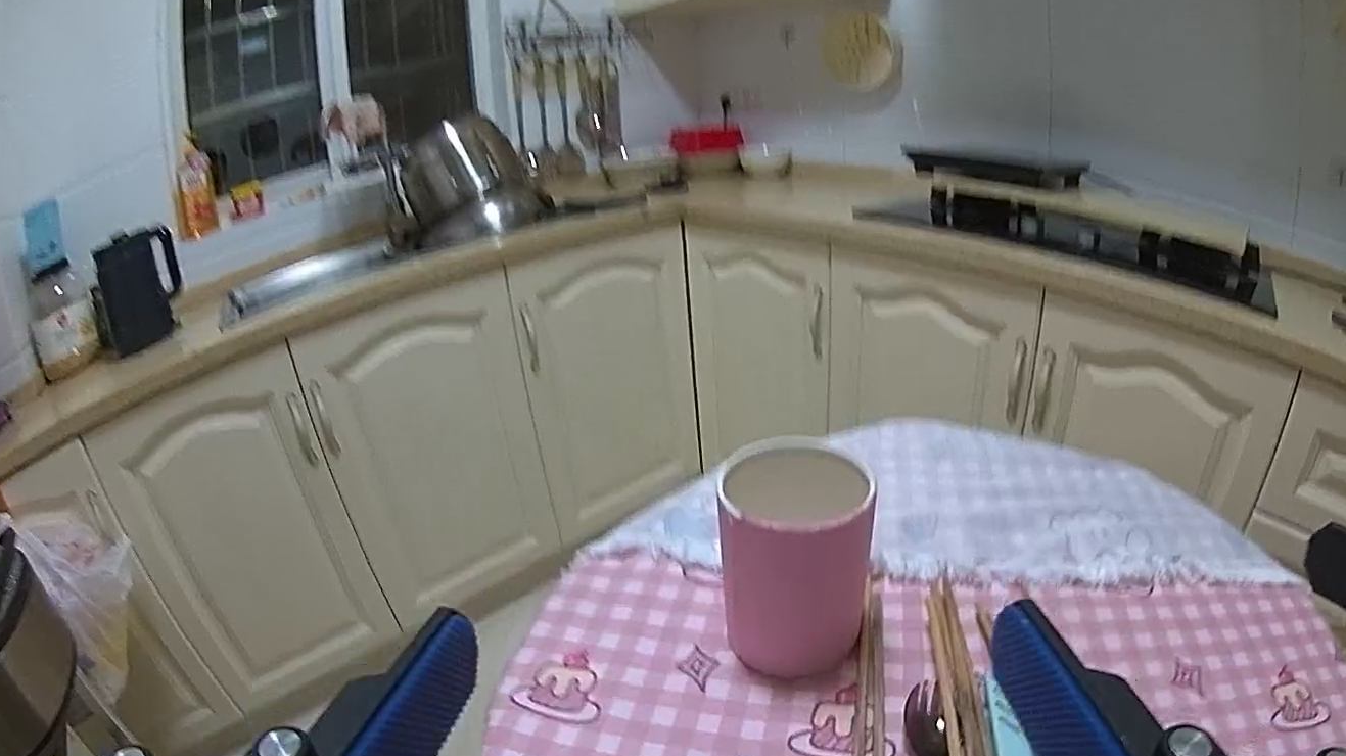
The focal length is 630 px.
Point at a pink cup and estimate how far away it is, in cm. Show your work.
Location: (791, 504)
Edge pixels: (796, 438), (796, 677)
Apparent span = 677 - 438 = 239 px
Actual span ~ 13.4 cm
Depth = focal length * actual span / apparent span = 630 * 13.4 / 239 = 35.3 cm
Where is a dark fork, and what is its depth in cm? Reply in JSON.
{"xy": [922, 711], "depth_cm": 30.3}
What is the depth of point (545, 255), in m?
1.141
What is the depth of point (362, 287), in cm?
90.6
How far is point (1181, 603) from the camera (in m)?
0.344
